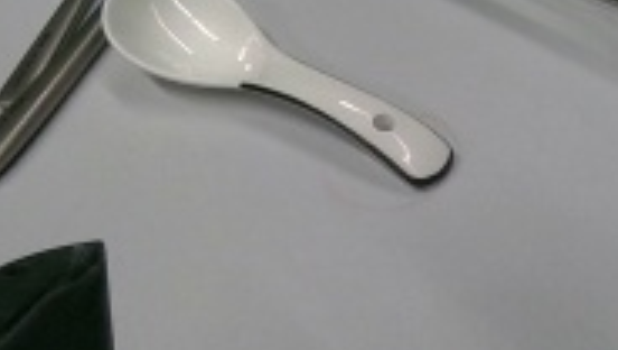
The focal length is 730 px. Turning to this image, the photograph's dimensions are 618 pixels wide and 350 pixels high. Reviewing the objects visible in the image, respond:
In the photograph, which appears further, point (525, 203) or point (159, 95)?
point (159, 95)

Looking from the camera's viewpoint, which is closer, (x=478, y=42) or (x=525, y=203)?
(x=525, y=203)

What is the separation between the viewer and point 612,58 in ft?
0.69

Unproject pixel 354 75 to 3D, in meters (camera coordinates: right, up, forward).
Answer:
(0.015, 0.031, 0.235)

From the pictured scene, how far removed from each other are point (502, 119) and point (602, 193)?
0.04 meters

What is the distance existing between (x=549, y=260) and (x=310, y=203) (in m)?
0.07

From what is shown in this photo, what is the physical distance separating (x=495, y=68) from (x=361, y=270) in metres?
0.08

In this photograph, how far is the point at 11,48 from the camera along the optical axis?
29.3 cm

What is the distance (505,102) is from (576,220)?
0.05 metres

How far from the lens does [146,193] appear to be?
0.719 ft

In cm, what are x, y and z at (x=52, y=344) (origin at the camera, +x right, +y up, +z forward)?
(-2.4, -1.6, 7.1)

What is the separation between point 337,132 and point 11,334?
157 mm

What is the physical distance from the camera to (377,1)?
0.26 m

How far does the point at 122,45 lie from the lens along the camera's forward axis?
245 mm

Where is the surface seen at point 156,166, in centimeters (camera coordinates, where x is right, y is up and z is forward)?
(-4.5, 0.2, 22.6)

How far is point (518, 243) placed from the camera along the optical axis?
0.569 ft

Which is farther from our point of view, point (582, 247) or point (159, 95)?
point (159, 95)

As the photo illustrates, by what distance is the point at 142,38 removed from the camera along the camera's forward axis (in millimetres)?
248

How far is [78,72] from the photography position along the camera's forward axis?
266 mm

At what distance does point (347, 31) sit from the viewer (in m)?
0.25

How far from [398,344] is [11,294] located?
0.345 feet
